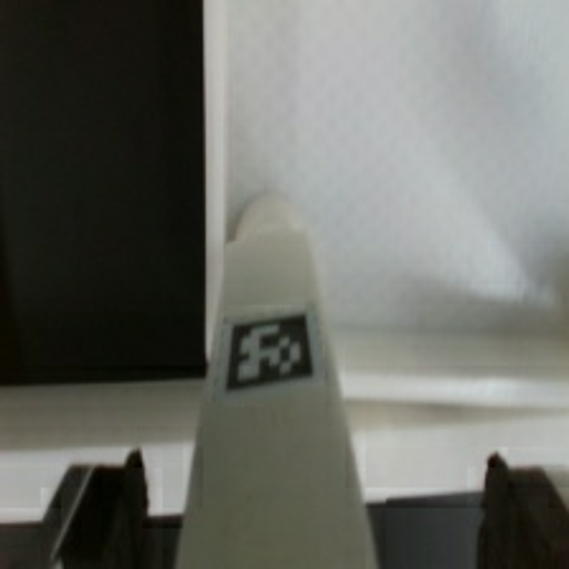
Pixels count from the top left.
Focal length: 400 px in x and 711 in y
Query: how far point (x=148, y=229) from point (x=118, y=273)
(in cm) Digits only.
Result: 1.9
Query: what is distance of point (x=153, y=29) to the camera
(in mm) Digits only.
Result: 163
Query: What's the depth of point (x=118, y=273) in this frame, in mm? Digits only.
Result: 184
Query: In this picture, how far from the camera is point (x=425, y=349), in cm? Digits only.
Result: 20.0
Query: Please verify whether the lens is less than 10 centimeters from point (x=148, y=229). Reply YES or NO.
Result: NO
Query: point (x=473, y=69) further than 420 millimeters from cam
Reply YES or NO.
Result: NO
